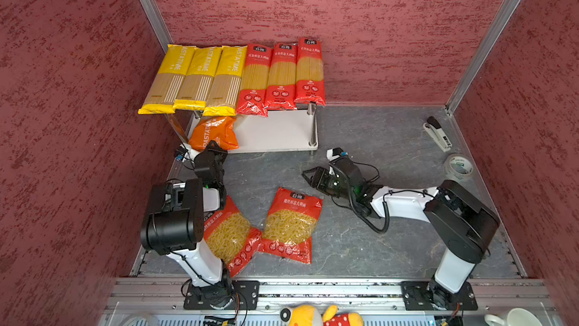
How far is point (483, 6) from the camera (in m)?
0.918
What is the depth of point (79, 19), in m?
0.645
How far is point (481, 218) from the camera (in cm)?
49.8
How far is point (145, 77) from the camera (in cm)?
89.5
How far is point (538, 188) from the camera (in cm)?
79.4
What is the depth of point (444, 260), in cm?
58.8
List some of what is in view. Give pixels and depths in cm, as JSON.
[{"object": "red spaghetti pack large", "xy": [255, 72], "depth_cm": 80.0}, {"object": "red spaghetti pack", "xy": [309, 89], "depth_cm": 75.6}, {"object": "red spaghetti pack", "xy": [282, 86], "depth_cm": 75.8}, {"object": "white black stapler", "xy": [437, 134], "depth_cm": 109.3}]
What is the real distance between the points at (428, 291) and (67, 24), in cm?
113.1
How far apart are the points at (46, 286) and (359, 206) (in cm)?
71.2
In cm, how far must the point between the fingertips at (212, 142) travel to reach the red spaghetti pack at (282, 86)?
36.8
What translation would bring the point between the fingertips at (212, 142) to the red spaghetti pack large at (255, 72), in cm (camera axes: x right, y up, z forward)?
18.4, 21.6, -14.6
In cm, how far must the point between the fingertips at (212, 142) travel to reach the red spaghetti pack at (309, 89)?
42.5
